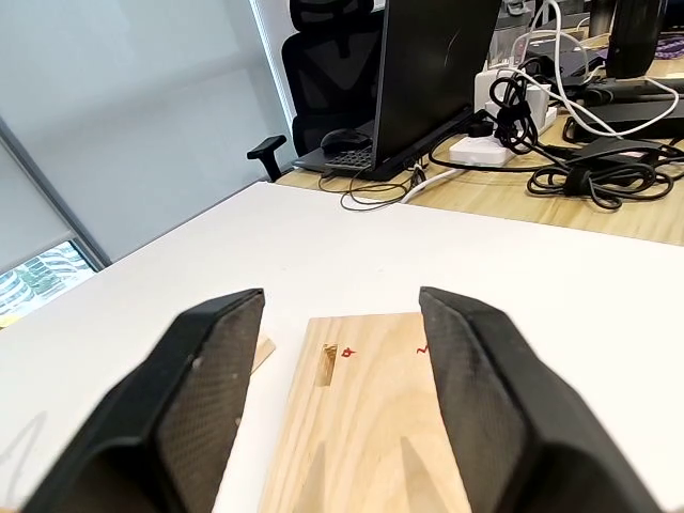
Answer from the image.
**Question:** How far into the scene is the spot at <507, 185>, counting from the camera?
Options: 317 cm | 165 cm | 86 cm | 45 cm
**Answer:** 45 cm

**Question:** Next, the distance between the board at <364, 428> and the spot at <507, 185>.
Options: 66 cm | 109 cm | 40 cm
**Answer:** 40 cm

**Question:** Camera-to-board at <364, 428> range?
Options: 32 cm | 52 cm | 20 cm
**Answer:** 20 cm

